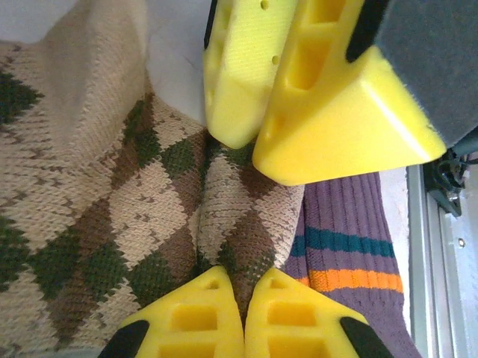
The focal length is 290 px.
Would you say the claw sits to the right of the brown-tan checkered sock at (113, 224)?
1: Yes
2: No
1: Yes
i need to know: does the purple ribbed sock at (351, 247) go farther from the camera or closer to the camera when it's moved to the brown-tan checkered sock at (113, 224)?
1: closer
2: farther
1: closer
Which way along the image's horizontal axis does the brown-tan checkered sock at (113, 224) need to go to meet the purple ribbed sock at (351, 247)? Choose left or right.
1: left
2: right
2: right
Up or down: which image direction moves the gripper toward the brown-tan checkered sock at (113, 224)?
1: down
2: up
2: up
